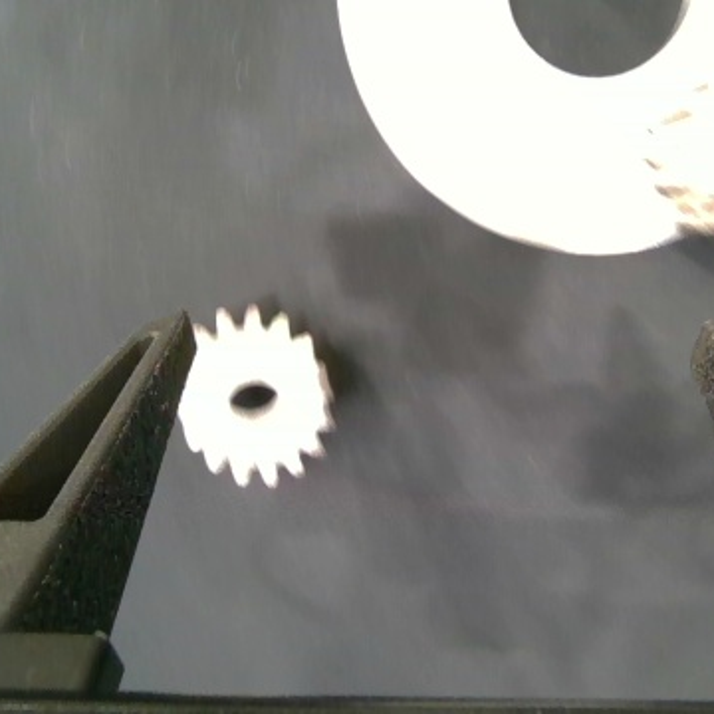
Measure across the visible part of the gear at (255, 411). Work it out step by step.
Real size ≈ 4.5 cm
Edge pixels: (255, 306), (255, 471)
Size in pixels = 471 − 306 = 165 px
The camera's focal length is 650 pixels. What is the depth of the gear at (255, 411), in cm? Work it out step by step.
Distance = focal length × real size / size in pixels = 650 × 4.5 / 165 = 17.7 cm
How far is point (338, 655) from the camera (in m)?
0.213
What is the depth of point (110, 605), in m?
0.088
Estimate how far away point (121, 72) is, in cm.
17.9
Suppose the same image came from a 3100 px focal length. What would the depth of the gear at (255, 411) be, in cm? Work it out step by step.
Distance = focal length × real size / size in pixels = 3100 × 4.5 / 165 = 84.5 cm
